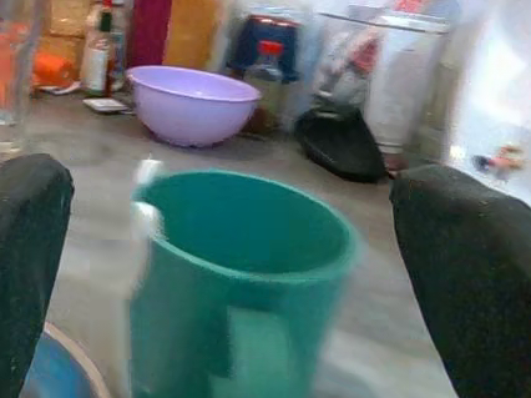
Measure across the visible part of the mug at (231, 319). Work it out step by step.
Real span ≈ 6.7 cm
Opposite edges: (128, 309), (328, 329)
Apparent span = sqrt((328 - 128)^2 + (329 - 309)^2) = 201 px
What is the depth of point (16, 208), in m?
0.07
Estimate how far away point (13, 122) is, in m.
0.41
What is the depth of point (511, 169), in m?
0.32
